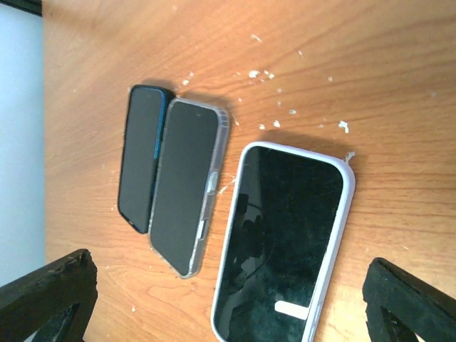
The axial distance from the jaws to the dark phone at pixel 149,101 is 20.7 cm.
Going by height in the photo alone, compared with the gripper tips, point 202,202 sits higher.
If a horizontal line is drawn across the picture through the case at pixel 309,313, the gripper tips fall above it.
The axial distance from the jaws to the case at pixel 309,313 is 3.2 cm.
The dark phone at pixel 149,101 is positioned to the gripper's left.
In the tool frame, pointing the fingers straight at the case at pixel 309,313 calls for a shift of 4.4 cm to the right and 7.1 cm down.
